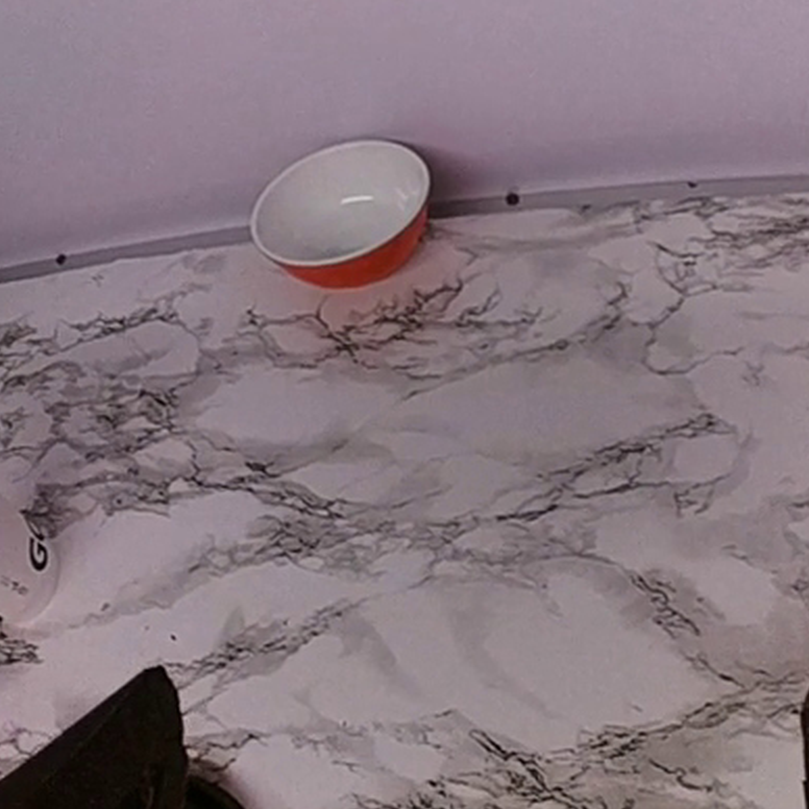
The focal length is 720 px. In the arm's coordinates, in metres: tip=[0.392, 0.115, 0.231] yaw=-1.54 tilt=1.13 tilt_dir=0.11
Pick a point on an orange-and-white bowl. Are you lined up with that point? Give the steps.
Orange-and-white bowl: pixel (340, 215)
Where the gripper would land if it went straight down: (570, 797)
Gap right in the image ≈ -0.130 m
Gap up in the image ≈ 0.353 m
Image right, in the arm's axes = (cos(yaw), sin(yaw)) = (cos(-1.54), sin(-1.54)) = (0.031, -1.000)
Image up, in the arm's axes = (-sin(yaw), cos(yaw)) = (1.000, 0.031)
Move = gap right · image right + gap up · image up = -0.130 · (0.031, -1.000) + 0.353 · (1.000, 0.031) = (0.349, 0.141) m
New position = tip + move = (0.392, 0.115) + (0.349, 0.141) = (0.741, 0.256) m
Length of the move = √(0.349² + 0.141²) = 0.376 m
Lined up (within 0.02 m)? 0.376 ≥ 0.02, so no
